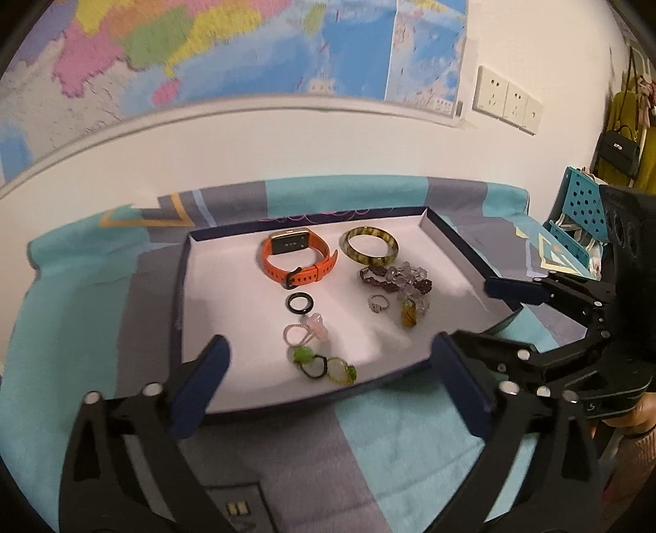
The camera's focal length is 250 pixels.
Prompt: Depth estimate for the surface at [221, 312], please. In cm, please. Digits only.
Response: 19.8

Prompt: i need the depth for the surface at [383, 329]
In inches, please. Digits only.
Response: 7.9

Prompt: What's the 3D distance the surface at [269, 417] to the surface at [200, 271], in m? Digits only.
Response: 0.158

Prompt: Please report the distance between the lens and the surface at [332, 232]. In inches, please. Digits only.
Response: 11.2

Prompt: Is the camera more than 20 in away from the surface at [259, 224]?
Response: nope

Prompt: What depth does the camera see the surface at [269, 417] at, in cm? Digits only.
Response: 13.9

